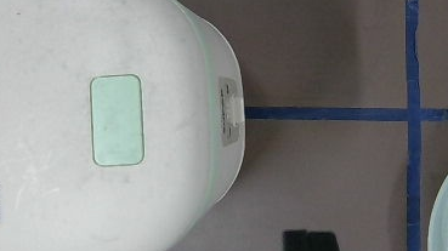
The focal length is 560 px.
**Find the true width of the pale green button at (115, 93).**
Around 0.025m across.

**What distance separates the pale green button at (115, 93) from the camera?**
Somewhere near 0.282m.

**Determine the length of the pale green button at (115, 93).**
I'd put the pale green button at (115, 93) at 0.045m.

